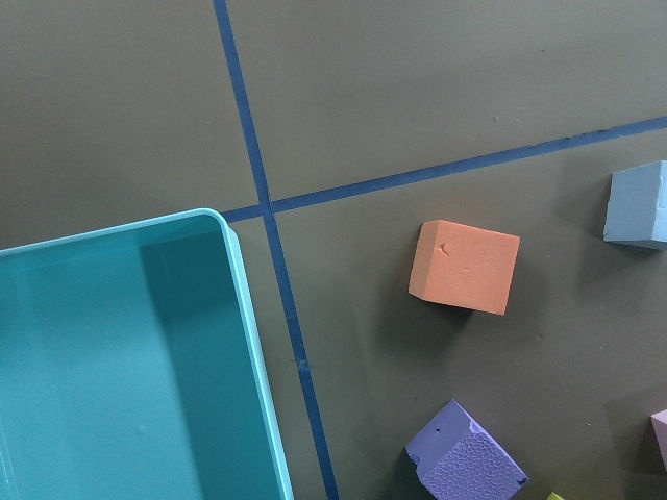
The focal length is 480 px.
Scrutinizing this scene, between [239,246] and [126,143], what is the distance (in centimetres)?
12.6

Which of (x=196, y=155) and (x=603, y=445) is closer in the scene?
(x=196, y=155)

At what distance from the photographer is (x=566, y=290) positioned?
0.422 m

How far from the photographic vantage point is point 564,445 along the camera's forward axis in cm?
42.6

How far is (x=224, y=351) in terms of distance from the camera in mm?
404

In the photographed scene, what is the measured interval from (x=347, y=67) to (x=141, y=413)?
335 mm

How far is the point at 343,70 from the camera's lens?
404 mm

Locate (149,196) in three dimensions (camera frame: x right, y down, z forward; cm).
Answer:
(-15.1, -4.6, 39.8)

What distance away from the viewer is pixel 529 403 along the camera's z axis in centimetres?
42.3

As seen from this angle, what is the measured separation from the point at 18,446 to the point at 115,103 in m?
0.293

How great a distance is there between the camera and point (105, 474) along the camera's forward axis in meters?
0.401

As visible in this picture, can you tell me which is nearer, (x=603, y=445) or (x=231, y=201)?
(x=231, y=201)

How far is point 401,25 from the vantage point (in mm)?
406

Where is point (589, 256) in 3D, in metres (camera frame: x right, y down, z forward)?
(0.222, 0.003, 0.422)

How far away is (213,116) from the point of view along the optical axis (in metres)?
0.399

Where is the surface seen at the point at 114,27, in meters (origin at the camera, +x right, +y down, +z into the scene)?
(-0.178, -0.183, 0.392)

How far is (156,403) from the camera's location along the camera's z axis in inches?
15.82

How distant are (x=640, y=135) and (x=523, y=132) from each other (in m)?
0.105

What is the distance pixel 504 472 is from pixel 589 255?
19.7 centimetres

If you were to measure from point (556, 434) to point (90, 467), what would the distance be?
1.307 feet
